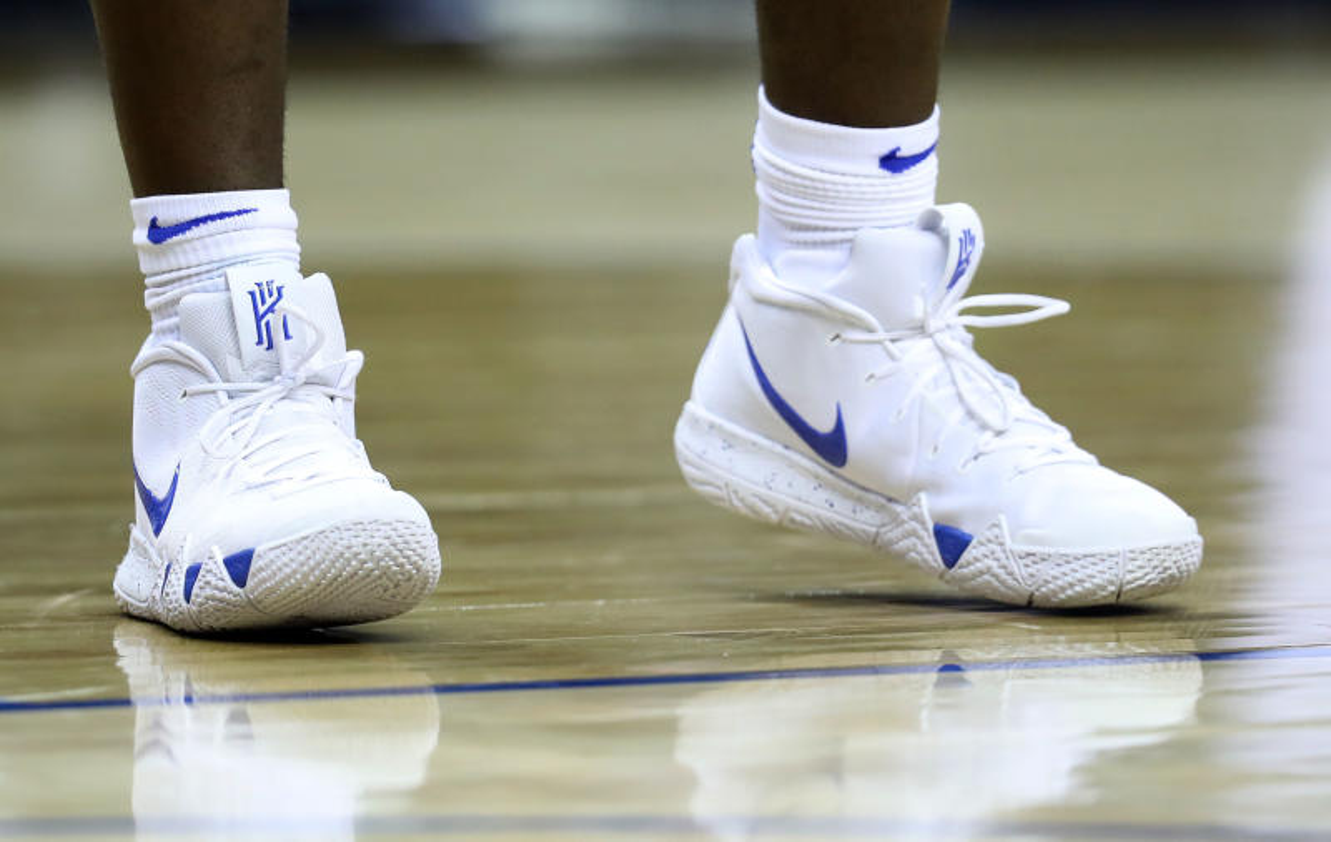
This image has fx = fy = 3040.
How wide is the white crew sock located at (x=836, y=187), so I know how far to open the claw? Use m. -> 0.11 metres
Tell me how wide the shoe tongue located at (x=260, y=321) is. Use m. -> 0.09 metres
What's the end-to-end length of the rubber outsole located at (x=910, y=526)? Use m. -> 0.30 metres
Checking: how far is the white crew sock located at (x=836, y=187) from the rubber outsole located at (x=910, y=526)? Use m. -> 0.20 metres
